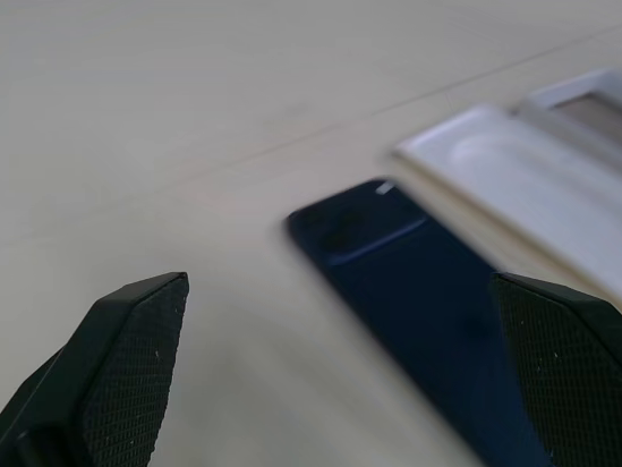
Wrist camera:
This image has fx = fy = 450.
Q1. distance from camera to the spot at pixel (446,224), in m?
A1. 0.232 m

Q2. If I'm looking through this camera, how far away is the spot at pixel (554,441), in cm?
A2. 7.7 cm

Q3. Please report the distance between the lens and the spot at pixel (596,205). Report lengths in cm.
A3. 24.6 cm

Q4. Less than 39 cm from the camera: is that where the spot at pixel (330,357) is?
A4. Yes

